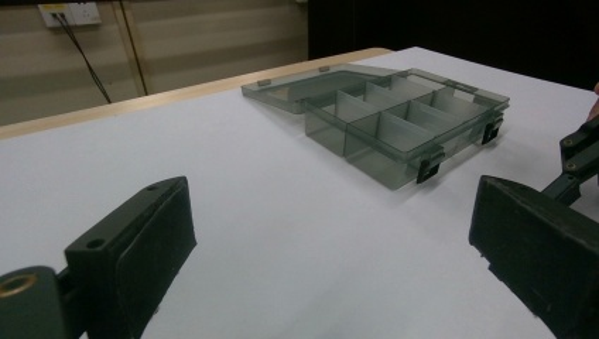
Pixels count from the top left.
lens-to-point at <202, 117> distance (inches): 14.6
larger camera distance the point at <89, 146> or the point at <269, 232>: point at <89, 146>
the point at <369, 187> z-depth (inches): 10.7
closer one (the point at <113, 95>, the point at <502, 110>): point at <502, 110>
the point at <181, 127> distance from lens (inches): 13.8
